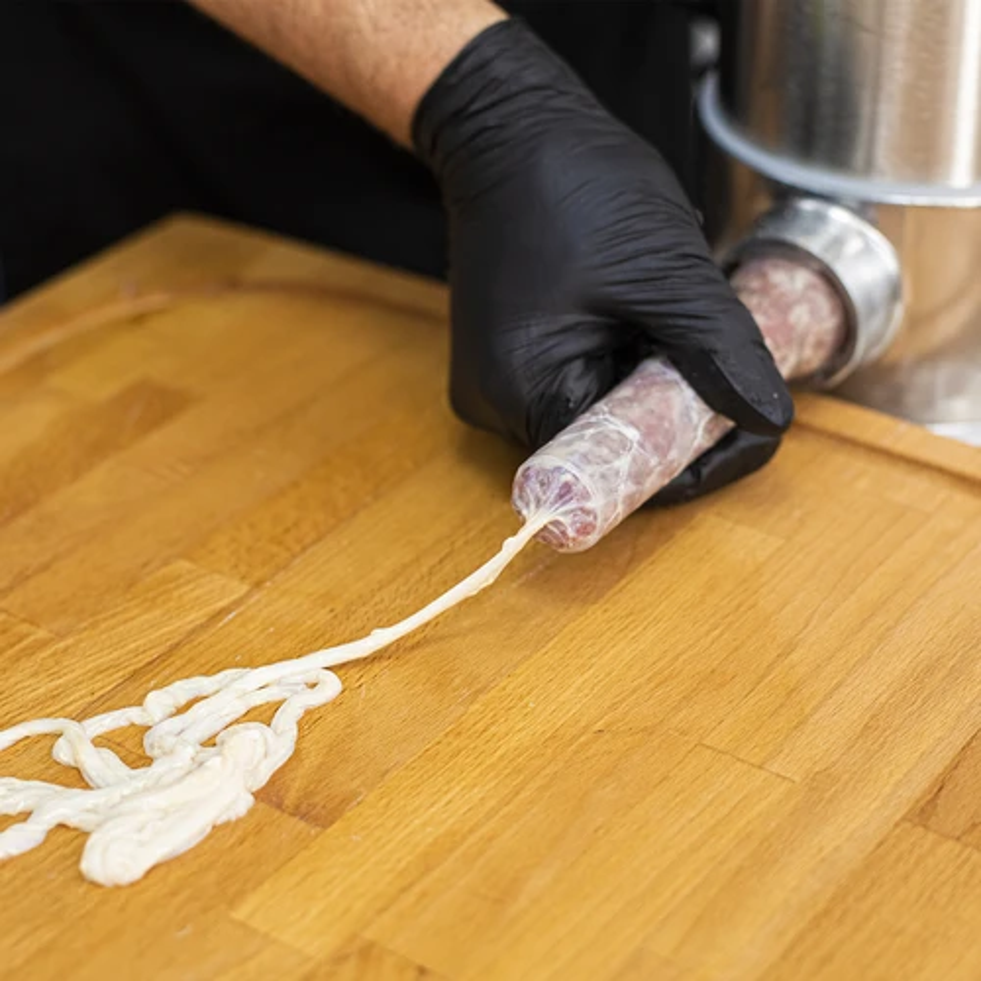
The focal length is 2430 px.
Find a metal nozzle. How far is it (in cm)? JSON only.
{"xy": [842, 269], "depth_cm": 92.2}
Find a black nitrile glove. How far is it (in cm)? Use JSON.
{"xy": [577, 259], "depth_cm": 89.2}
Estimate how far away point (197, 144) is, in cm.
114.9
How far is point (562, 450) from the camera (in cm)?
83.8
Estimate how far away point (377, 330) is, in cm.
103.4
